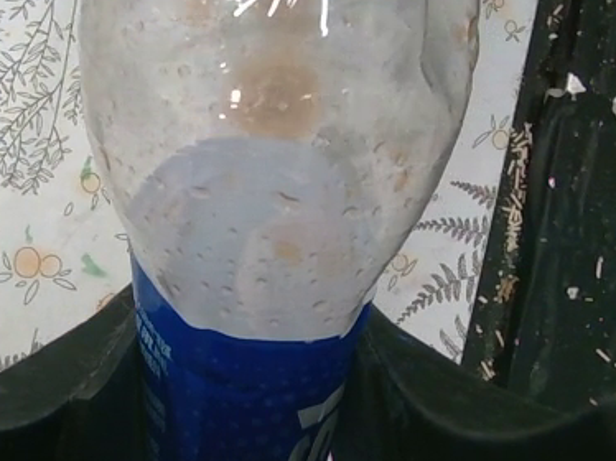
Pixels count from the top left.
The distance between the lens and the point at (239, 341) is 83 millimeters.
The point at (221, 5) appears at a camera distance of 71 millimeters.
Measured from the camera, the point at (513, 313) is 317 millimeters away.
